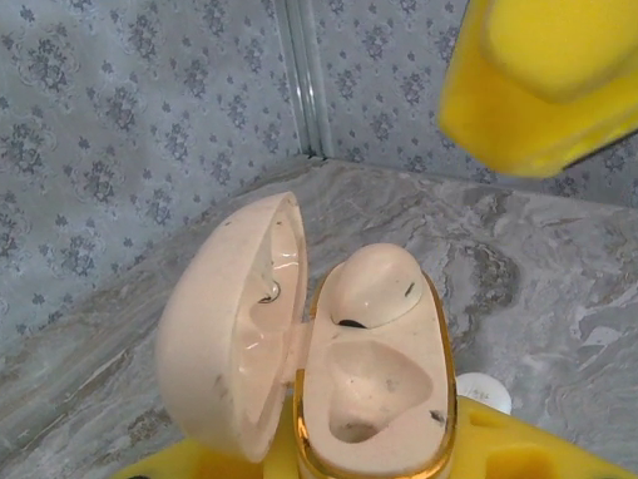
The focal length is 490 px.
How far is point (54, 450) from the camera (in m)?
0.379
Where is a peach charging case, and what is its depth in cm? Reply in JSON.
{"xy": [375, 400], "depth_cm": 7.0}
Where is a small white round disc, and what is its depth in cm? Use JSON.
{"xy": [478, 386], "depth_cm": 36.5}
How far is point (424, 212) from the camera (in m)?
0.621
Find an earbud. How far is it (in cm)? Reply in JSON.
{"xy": [380, 281], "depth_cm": 8.2}
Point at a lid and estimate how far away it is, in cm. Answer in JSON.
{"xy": [230, 337], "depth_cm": 5.5}
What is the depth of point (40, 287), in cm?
52.1
